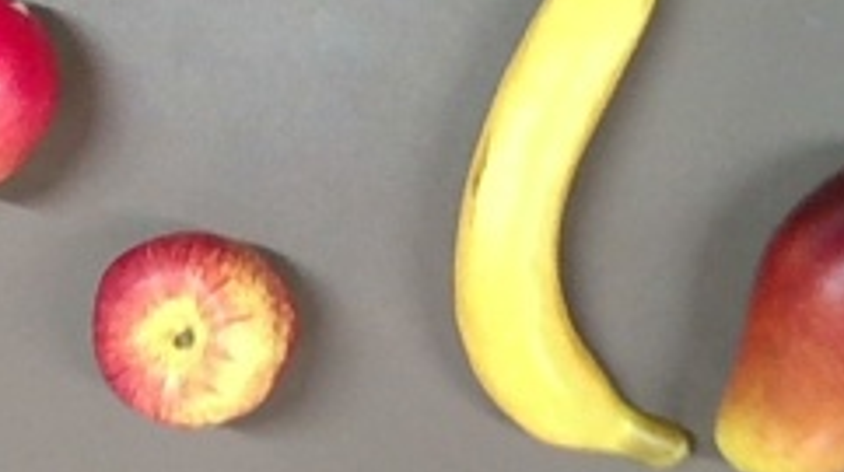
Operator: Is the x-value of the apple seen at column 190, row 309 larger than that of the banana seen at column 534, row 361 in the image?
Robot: no
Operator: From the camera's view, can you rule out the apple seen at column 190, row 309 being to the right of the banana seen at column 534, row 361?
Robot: yes
